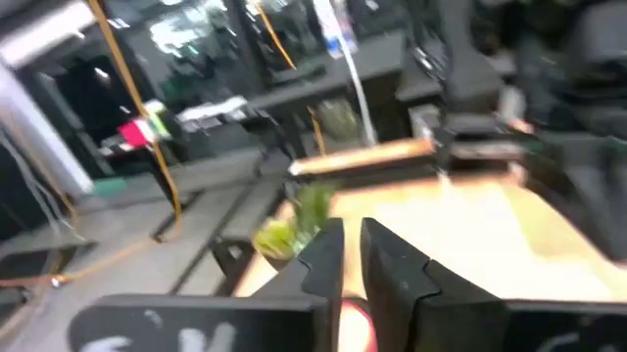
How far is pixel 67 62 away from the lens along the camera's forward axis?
3.49 metres

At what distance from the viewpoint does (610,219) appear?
0.18 meters

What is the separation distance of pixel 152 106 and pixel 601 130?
7.471ft

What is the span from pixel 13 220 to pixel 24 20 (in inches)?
83.38

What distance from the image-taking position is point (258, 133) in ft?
11.02

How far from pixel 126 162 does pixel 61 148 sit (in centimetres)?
83.5

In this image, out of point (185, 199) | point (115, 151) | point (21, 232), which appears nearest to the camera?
point (115, 151)

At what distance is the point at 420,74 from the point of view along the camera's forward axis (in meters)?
0.90

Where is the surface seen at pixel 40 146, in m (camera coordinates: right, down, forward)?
(-3.392, -0.409, 3.860)

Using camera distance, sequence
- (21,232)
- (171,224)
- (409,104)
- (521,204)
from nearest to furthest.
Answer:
(521,204)
(409,104)
(171,224)
(21,232)

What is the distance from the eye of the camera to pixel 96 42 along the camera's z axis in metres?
3.33

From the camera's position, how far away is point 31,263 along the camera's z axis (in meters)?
2.94

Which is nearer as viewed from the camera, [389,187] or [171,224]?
[389,187]

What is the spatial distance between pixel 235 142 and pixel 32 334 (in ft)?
7.63

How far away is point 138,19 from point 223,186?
75.25 inches

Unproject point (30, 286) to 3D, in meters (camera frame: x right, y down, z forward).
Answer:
(-2.326, 0.870, 2.560)

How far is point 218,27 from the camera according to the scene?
311.0 centimetres

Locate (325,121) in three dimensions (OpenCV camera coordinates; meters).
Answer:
(0.081, -0.505, 2.784)

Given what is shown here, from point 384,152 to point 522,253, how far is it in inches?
14.18

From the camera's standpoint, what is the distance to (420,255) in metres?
0.08

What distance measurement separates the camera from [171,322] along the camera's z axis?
0.118 ft

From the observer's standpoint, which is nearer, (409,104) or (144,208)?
(409,104)

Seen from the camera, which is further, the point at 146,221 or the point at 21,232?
the point at 21,232
